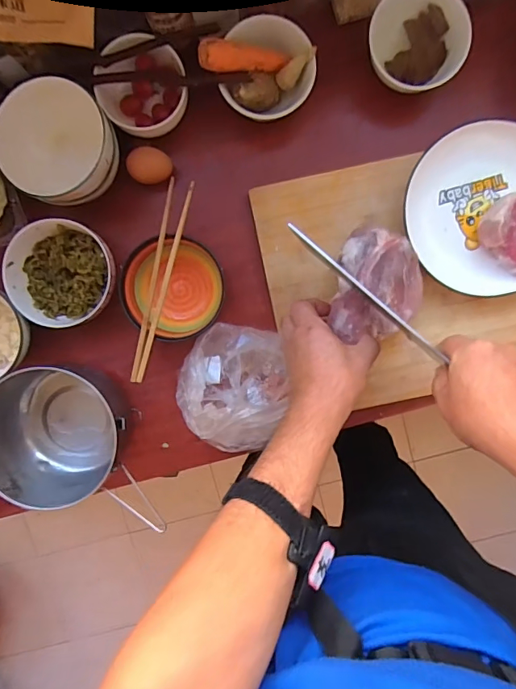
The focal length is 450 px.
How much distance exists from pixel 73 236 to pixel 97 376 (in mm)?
172

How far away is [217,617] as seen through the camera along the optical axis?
28.7cm

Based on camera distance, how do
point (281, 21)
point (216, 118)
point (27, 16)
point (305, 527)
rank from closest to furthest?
1. point (305, 527)
2. point (27, 16)
3. point (281, 21)
4. point (216, 118)

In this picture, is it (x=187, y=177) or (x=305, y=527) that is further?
(x=187, y=177)

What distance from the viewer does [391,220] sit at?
56.4cm

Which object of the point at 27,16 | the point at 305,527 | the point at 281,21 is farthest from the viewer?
the point at 281,21

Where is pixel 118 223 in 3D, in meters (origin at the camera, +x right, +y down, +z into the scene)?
(-0.177, -0.153, 0.572)

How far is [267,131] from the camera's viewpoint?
1.928ft

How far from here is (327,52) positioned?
574mm

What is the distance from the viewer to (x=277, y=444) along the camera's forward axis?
38.4 centimetres

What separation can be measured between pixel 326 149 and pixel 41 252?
39.3 centimetres

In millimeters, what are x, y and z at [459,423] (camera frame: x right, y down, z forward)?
(162, 63, 362)

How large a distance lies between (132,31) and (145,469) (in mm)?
542

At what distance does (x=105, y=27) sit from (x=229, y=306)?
34.8 cm

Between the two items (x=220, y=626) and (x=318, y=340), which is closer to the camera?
(x=220, y=626)

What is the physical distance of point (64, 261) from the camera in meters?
0.536

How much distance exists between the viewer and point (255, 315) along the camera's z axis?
611 millimetres

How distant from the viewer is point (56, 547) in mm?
1439

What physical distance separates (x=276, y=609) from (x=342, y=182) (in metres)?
0.471

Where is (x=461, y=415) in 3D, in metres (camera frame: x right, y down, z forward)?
(0.163, 0.057, 0.361)

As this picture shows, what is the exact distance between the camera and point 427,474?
1.323 meters

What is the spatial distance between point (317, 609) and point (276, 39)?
0.584m

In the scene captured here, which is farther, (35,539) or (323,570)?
(35,539)
